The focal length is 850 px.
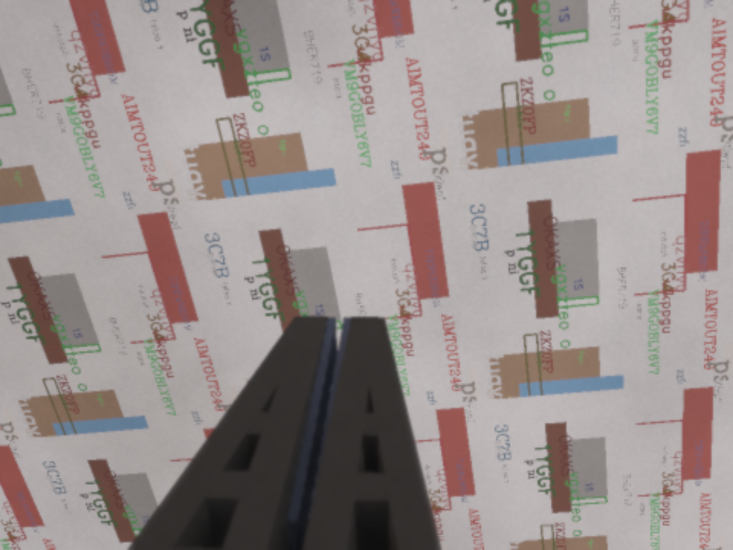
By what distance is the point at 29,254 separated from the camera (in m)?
0.195

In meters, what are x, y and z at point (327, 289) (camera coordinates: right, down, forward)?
(-0.009, 0.003, 0.192)

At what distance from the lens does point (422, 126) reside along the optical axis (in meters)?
0.173

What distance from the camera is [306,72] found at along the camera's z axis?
0.170 m

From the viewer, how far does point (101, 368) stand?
8.20 inches

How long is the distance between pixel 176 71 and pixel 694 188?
109mm

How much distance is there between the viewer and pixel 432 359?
19.9 cm

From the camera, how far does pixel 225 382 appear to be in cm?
20.7

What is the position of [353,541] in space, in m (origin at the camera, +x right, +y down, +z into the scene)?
(-0.001, 0.022, 0.069)

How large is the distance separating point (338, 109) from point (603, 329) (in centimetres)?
7.7

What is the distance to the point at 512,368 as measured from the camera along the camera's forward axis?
198 millimetres

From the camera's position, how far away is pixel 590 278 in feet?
0.607

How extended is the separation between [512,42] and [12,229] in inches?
4.58

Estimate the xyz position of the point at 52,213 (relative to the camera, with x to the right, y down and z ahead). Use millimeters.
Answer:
(-69, -14, 190)

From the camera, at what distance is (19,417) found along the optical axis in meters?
0.218

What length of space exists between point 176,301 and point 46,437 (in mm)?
56
